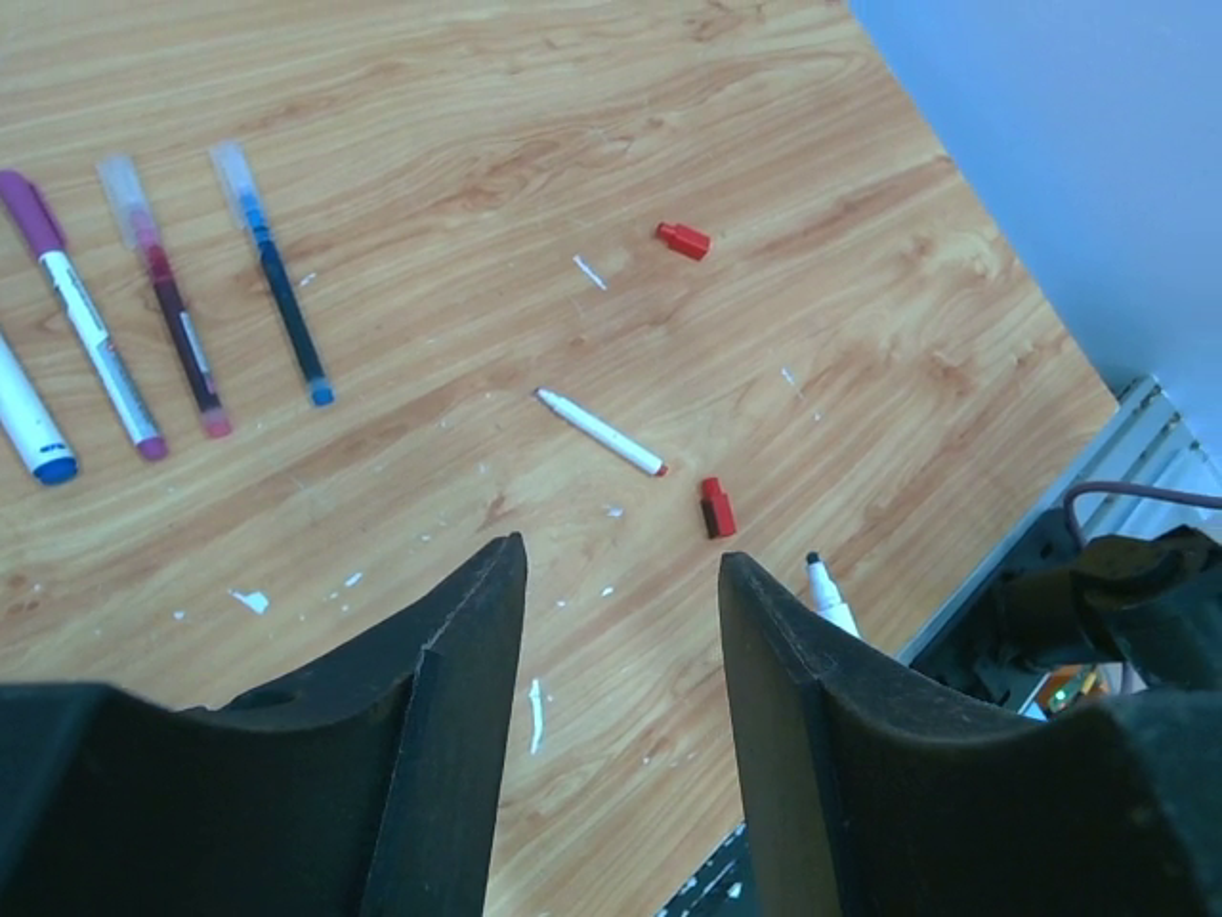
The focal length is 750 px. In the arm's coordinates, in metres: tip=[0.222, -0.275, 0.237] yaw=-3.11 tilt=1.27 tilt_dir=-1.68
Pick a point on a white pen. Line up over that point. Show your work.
White pen: at (600, 430)
Going straight down, the gripper lands at: (429, 664)
Offset right in the image ≈ 0.076 m
Offset up in the image ≈ 0.127 m
Image right, in the arm's axes = (cos(yaw), sin(yaw)) = (cos(-3.11), sin(-3.11)) = (-1.000, -0.032)
Image up, in the arm's axes = (-sin(yaw), cos(yaw)) = (0.032, -1.000)
Move = offset right · image right + offset up · image up = 0.076 · (-1.000, -0.032) + 0.127 · (0.032, -1.000) = (-0.072, -0.129) m
New position = tip + move = (0.222, -0.275) + (-0.072, -0.129) = (0.150, -0.404) m
Length of the move = √((-0.072)² + (-0.129)²) = 0.148 m
Lined up before the move (within 0.02 m)? 0.148 ≥ 0.02, so no
